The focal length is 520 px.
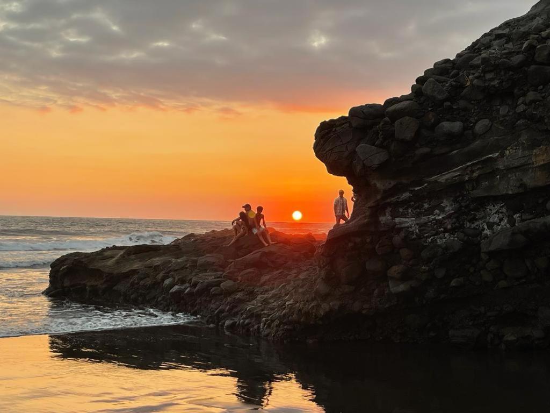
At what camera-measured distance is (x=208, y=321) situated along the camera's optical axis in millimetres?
14531

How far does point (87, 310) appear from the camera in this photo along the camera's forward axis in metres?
16.4

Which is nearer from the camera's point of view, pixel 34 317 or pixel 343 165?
pixel 343 165

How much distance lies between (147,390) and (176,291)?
861cm

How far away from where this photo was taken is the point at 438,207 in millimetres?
11203

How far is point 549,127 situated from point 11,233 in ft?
195

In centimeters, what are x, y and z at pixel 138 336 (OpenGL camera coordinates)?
(-331, -315, -1257)

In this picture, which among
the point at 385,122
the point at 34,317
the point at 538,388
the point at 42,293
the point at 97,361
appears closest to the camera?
the point at 538,388

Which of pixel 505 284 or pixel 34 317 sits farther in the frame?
pixel 34 317

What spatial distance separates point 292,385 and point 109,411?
9.88 ft

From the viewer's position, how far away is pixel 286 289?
46.1 feet

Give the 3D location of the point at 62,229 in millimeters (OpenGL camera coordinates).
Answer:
(-30064, -3231, -73562)

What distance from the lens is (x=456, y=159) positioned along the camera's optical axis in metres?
10.9

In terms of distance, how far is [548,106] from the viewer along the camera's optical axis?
10039 millimetres

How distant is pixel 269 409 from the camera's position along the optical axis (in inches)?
279

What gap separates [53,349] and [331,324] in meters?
6.11

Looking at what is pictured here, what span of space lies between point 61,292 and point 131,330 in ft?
23.8

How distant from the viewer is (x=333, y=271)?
12.5m

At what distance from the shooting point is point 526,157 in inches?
401

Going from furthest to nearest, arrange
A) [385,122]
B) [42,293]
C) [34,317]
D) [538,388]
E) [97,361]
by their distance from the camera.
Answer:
[42,293]
[34,317]
[385,122]
[97,361]
[538,388]

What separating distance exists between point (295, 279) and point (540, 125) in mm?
7421

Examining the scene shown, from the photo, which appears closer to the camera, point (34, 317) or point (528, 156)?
point (528, 156)

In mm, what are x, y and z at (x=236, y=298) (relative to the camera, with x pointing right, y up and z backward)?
(-1084, -2585, -14672)
